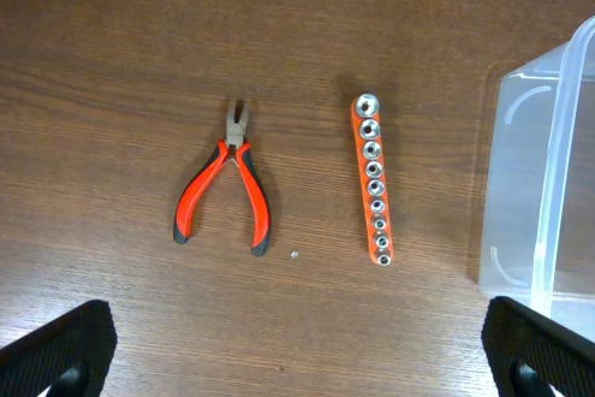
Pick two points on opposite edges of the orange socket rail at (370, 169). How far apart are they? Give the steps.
Actual span ≈ 12.0 cm
Opposite edges: (363, 94), (380, 264)
Apparent span = √((380 - 363)² + (264 - 94)²) = 171 px
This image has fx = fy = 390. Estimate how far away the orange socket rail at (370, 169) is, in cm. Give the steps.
Depth = focal length × actual span / apparent span = 390 × 12.0 / 171 = 27.4 cm
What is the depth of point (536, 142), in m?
0.282
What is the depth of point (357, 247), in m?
0.292
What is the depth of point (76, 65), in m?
0.288
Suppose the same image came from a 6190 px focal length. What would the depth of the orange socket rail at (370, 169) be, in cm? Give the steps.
Depth = focal length × actual span / apparent span = 6190 × 12.0 / 171 = 434.4 cm
